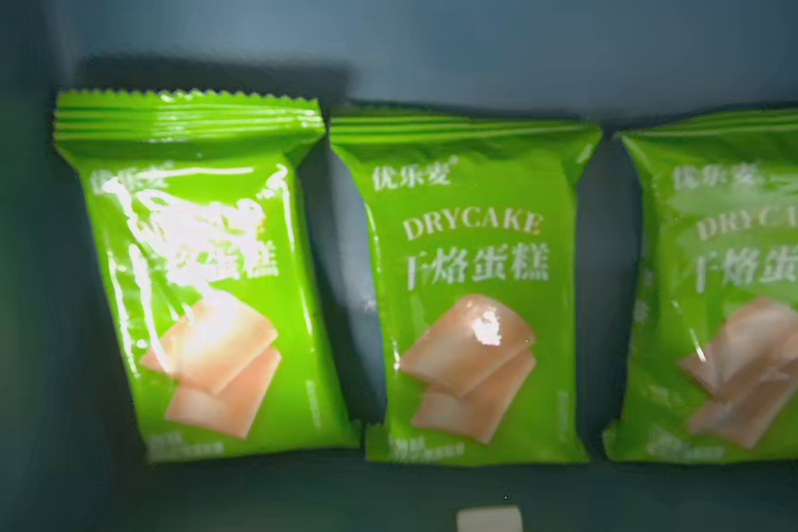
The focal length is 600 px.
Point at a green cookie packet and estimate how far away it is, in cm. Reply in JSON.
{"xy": [181, 160], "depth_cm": 17.3}
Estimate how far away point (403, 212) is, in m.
0.178
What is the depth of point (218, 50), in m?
0.184
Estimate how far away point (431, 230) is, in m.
0.179
